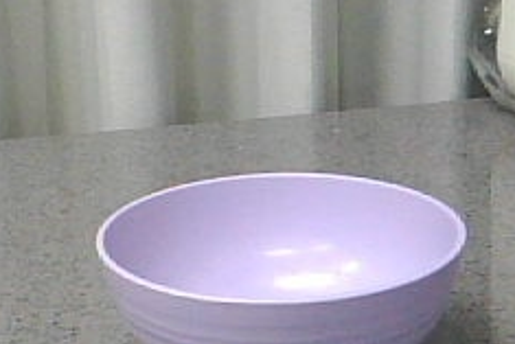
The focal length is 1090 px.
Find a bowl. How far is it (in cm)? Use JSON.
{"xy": [281, 242], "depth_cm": 46.6}
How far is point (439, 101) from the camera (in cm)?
81.2
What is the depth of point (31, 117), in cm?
82.4
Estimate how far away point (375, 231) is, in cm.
44.7
